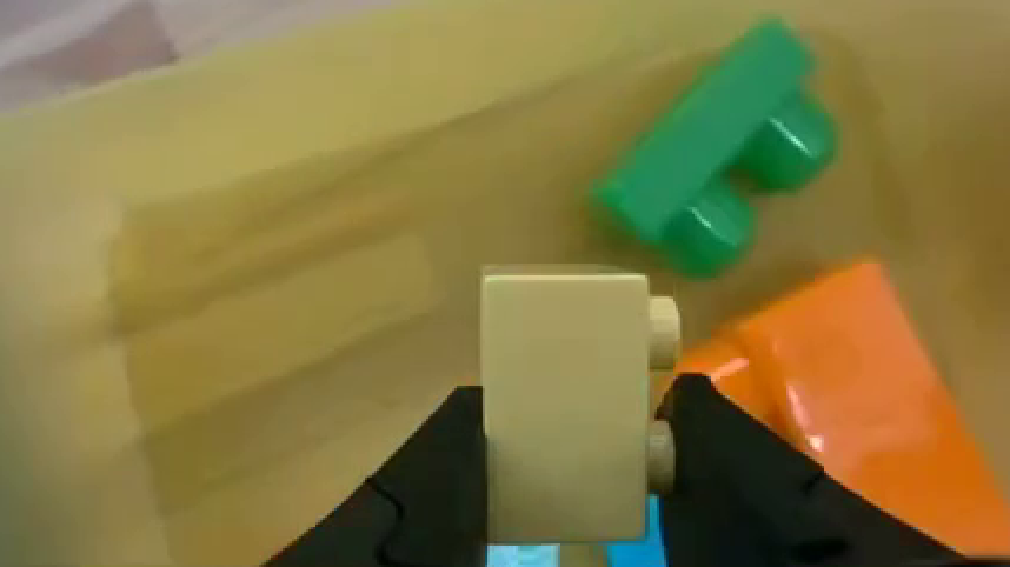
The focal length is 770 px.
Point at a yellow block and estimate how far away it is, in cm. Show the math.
Location: (566, 403)
Edges: (580, 267), (580, 542)
Span in pixels = 542 − 267 = 275 px
Real span ≈ 3.2 cm
Distance from the camera = focal length × real span ÷ span in pixels = 770 × 3.2 ÷ 275 = 9.0 cm
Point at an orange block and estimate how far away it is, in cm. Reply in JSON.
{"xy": [862, 403], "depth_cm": 18.5}
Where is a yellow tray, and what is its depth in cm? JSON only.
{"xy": [38, 250], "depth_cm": 23.5}
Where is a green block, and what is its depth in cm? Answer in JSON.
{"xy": [709, 168], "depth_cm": 19.0}
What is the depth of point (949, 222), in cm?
21.7
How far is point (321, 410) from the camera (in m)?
0.23
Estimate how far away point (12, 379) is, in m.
0.23
